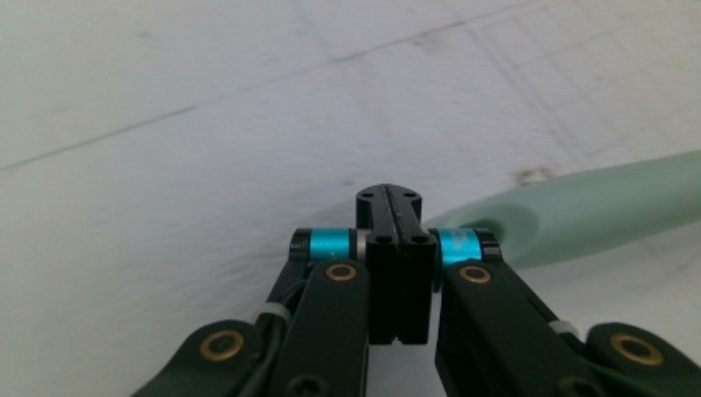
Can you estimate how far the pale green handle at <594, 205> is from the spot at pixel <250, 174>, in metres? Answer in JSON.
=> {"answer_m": 0.100}
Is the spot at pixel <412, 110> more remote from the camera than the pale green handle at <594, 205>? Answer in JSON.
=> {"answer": true}
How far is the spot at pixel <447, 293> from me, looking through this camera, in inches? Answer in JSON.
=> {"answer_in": 2.7}
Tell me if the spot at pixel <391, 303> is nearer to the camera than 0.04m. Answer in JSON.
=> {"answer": false}
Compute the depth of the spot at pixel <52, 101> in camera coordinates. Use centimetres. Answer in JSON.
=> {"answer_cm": 11.7}
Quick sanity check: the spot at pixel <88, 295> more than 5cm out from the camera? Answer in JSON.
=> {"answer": true}
